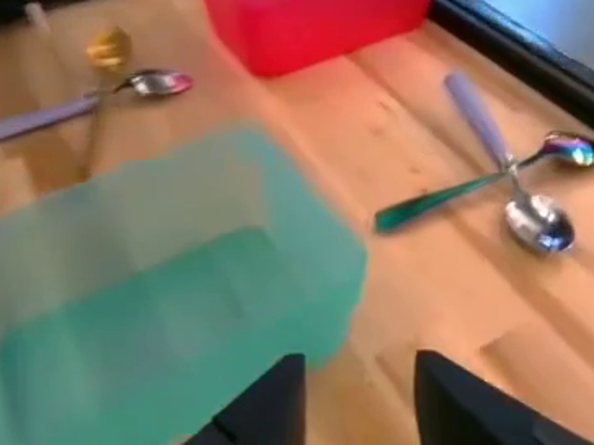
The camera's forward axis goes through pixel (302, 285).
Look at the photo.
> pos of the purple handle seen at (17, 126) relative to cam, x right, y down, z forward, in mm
(-225, -120, 401)
